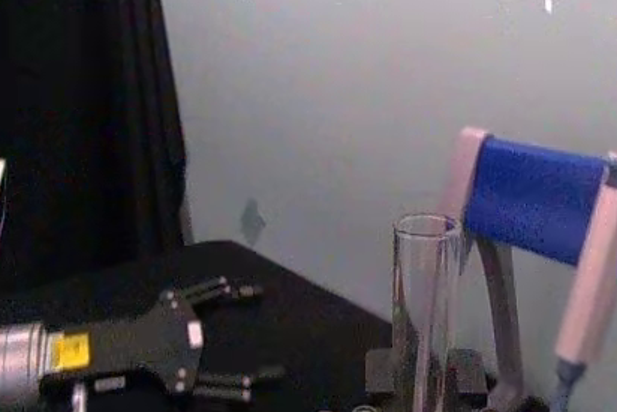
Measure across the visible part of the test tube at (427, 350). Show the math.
Real size ≈ 1.3 cm
Edges: (393, 350), (448, 351)
Size in the image = sqrt((448 - 393)^2 + (351 - 350)^2) = 55 px
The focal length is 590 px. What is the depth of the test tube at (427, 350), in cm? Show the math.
Distance from the camera = focal length * real size / size in the image = 590 * 1.3 / 55 = 13.9 cm
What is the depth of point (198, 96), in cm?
93.1
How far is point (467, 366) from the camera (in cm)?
15.0
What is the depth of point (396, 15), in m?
0.600
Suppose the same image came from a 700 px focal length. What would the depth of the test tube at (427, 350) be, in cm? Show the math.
Distance from the camera = focal length * real size / size in the image = 700 * 1.3 / 55 = 16.5 cm
